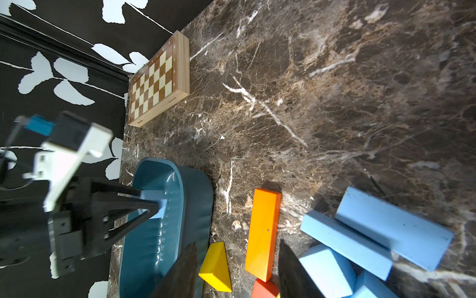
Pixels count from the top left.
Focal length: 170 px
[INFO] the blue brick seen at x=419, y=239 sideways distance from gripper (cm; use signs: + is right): 12.6
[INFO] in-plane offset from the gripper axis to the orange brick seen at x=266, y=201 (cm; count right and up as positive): (3.4, -4.2)
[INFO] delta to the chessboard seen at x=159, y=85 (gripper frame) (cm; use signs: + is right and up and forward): (-16.7, 5.0, 31.6)
